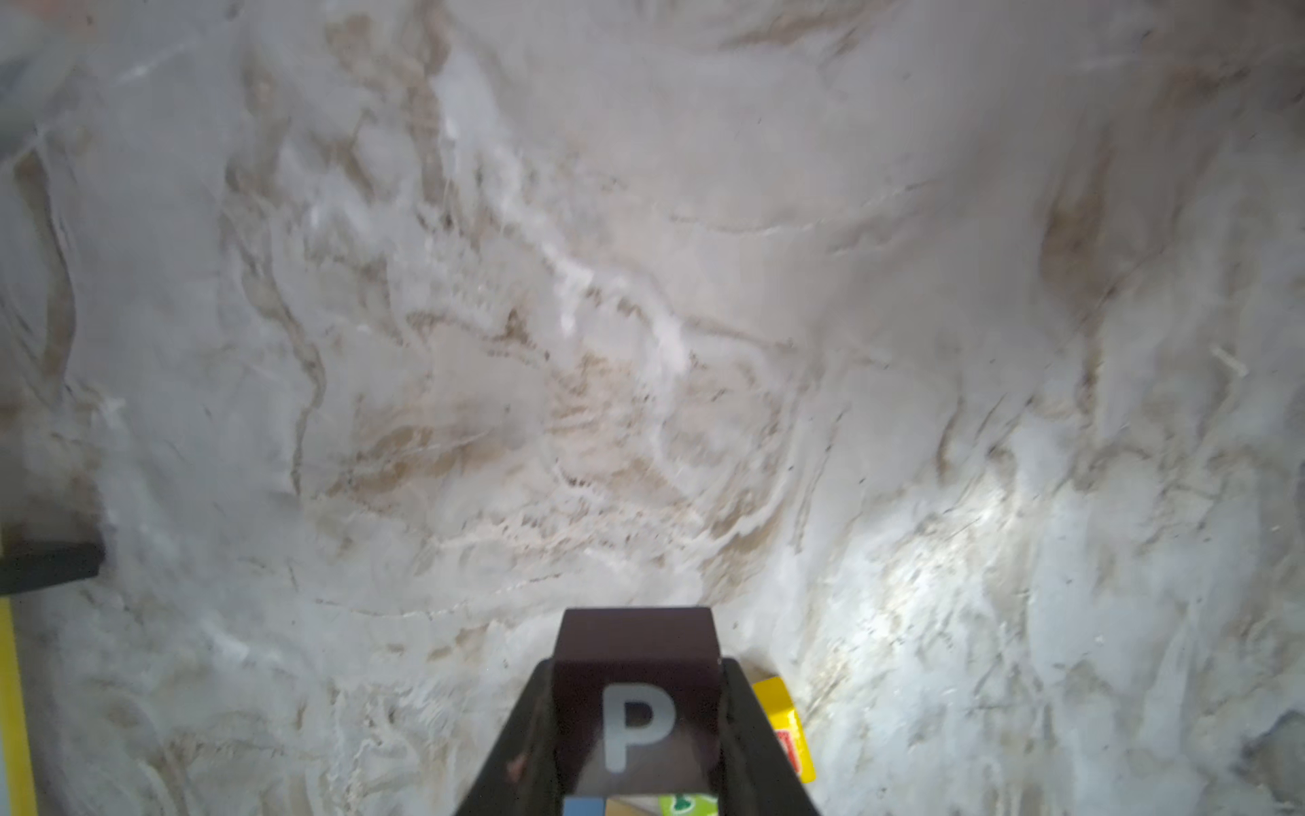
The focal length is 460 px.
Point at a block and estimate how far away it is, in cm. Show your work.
Location: (636, 661)
Edge pixels: (554, 703), (720, 700)
Span in the image = sqrt((720 - 554)^2 + (703 - 700)^2) = 166 px
Actual span: about 2.9 cm
Depth = focal length * actual span / span in the image = 460 * 2.9 / 166 = 8.0 cm
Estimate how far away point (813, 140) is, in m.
0.172
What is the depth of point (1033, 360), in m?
0.176
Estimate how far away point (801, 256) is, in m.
0.174
